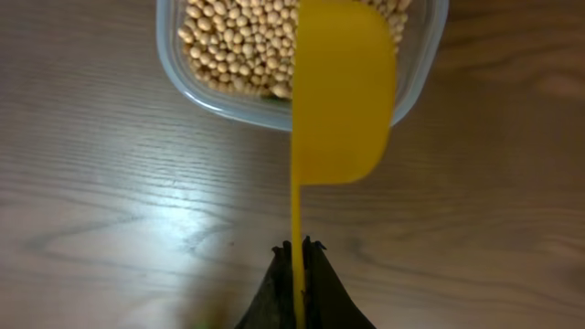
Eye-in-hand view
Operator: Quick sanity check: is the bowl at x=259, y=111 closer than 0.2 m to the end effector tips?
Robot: yes
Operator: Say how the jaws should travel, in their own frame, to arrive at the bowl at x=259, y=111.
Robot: left 0.020 m, then up 0.024 m, then forward 0.110 m
